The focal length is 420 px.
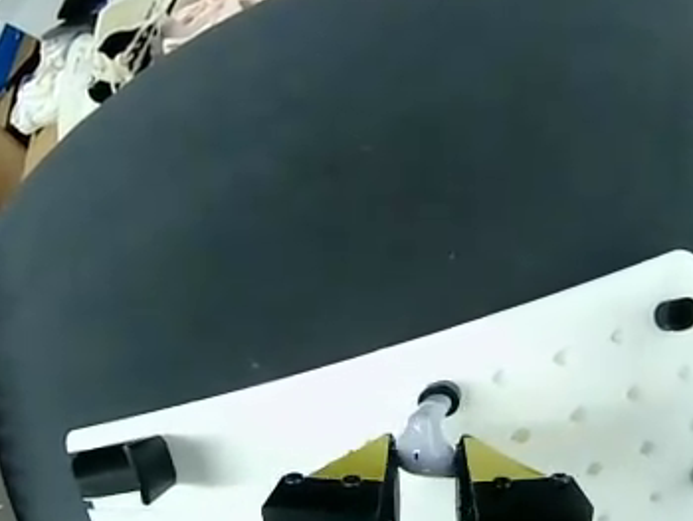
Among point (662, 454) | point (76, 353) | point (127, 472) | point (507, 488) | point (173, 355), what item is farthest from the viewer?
point (76, 353)

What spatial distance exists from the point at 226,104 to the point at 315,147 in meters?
0.057

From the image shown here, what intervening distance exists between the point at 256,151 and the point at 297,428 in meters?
0.110

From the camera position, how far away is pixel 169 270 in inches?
6.86

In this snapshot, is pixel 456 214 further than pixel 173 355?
No

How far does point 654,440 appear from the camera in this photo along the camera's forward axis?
0.098 metres

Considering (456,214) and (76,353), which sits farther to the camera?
(76,353)

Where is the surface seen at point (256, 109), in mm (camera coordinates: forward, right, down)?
(174, -42, -66)

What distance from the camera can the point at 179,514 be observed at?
146mm

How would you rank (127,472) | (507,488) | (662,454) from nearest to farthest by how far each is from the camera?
(507,488)
(662,454)
(127,472)

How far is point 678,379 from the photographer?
0.325 ft

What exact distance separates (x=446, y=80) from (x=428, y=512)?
158 millimetres

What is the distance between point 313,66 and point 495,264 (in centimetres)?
11.5

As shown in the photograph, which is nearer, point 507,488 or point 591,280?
point 507,488

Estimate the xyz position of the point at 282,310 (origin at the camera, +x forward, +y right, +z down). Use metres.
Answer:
(0.154, -0.024, 0.018)

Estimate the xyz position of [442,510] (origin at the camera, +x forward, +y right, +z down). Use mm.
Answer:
(116, 28, 82)

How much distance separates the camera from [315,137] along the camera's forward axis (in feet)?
0.531

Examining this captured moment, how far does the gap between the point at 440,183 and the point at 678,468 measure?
132 millimetres

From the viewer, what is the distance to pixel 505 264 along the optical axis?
132mm

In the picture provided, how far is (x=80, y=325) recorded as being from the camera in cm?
19.1

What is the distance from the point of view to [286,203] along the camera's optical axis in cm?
16.1

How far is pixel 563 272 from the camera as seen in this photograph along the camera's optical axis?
125 millimetres

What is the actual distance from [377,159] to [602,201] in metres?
0.083
